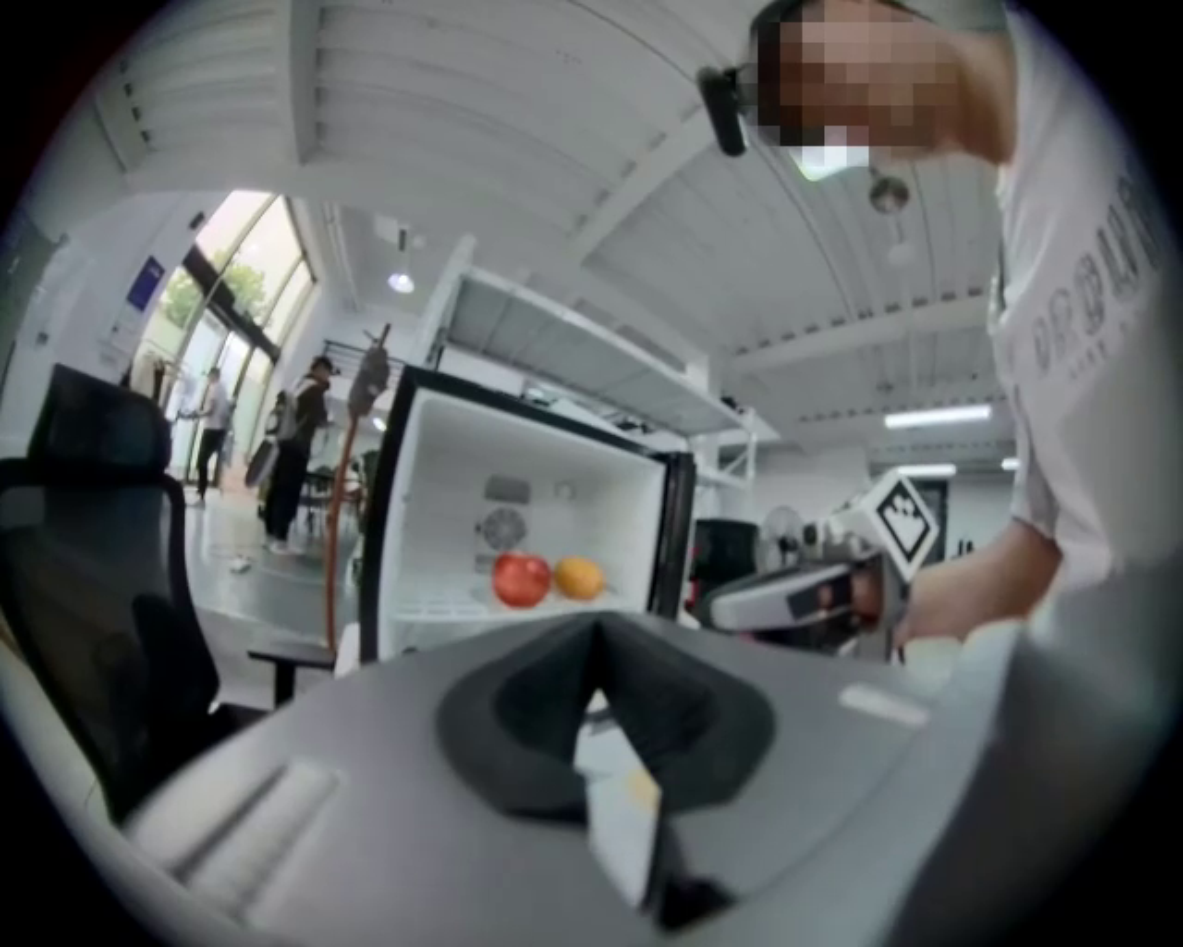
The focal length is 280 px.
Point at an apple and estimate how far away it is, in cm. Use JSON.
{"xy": [520, 578], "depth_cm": 32.4}
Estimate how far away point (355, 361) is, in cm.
398.5
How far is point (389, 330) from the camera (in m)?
0.883
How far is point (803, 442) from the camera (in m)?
3.777
